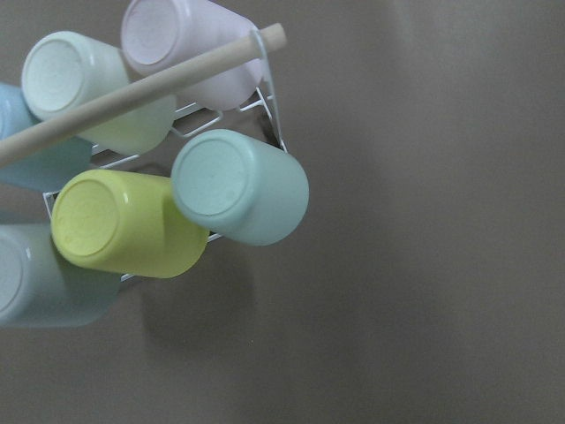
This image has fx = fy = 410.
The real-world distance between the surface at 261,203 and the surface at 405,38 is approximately 273 millimeters.
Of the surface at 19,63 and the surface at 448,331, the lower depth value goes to the surface at 448,331.
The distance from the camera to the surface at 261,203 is 245 millimeters.
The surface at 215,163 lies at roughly 242 millimeters from the camera.
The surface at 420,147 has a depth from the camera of 390 millimeters.
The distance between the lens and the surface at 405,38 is 410 millimeters.
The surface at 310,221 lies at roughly 387 millimeters from the camera.
